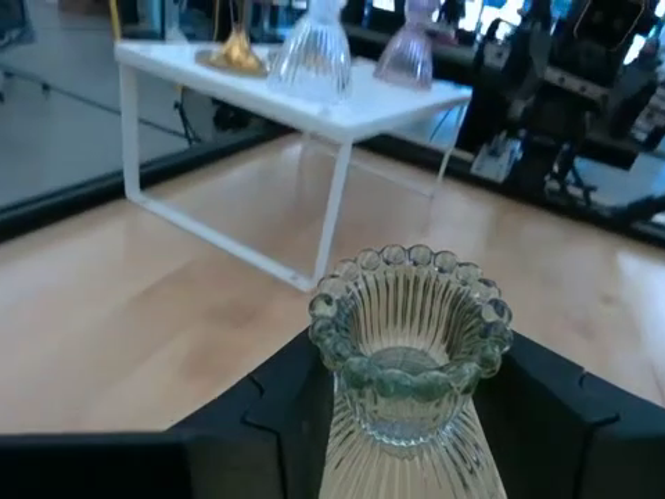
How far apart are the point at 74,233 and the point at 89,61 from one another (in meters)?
4.392

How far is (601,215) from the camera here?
0.613m

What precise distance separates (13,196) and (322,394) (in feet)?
7.685

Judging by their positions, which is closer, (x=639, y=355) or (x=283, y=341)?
(x=283, y=341)

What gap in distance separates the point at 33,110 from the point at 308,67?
317.6cm

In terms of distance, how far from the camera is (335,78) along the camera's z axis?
0.355 metres

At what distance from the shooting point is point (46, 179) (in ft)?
7.045

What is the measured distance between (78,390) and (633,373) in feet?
1.287

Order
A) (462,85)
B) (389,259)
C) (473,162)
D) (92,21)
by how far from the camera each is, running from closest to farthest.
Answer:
(389,259)
(473,162)
(462,85)
(92,21)

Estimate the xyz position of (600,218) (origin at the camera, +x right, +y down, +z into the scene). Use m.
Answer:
(0.380, -0.044, 0.614)

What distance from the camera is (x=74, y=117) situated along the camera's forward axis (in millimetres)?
2874

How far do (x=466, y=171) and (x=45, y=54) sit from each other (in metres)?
4.430

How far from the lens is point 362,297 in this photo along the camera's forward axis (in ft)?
0.314

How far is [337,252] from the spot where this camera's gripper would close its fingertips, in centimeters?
31.2

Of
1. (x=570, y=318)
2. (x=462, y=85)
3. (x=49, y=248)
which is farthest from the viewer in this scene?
(x=462, y=85)

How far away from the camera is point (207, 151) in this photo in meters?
0.536

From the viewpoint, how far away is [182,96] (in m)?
2.484

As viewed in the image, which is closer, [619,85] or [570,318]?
[619,85]

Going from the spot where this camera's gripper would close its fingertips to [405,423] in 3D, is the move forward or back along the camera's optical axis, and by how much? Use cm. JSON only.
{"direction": "back", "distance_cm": 2.3}

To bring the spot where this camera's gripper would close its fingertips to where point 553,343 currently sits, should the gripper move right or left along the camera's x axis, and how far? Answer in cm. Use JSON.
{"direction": "right", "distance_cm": 16.8}

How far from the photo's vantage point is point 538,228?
576mm

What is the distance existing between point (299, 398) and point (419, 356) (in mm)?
39

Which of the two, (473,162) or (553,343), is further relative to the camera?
(473,162)

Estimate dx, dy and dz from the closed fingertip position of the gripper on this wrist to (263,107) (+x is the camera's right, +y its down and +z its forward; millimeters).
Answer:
(-62, -117, 202)

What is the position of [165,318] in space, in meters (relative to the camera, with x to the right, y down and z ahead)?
(-0.110, 0.046, 0.302)

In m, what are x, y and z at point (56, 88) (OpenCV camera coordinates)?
(-1.949, -1.140, 3.250)

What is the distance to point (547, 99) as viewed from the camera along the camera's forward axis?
0.413 metres
